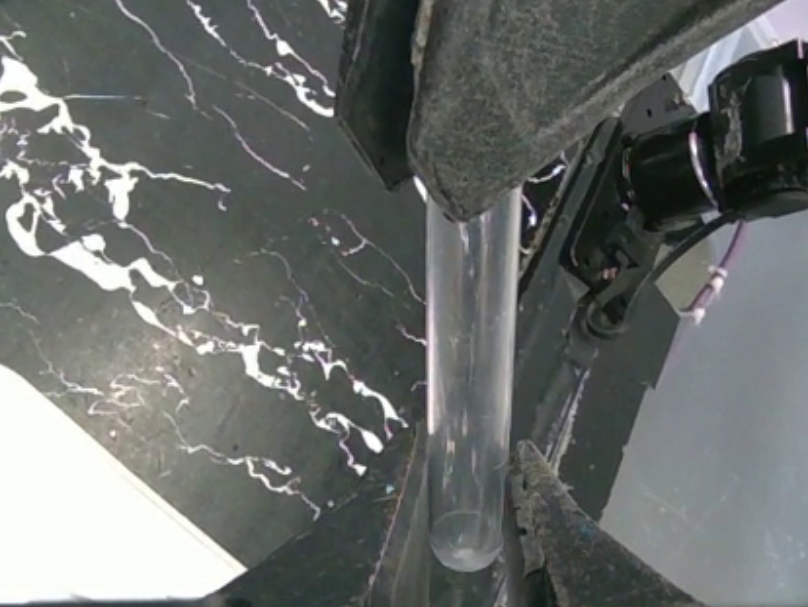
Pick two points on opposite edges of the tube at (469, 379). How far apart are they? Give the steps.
Actual span ≈ 1.2 cm
Edges: (429, 378), (513, 381)
Span in pixels = √((513 - 429)² + (381 - 378)²) = 84 px
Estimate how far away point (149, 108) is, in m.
0.346
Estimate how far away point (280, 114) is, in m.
0.389
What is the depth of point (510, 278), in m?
0.115
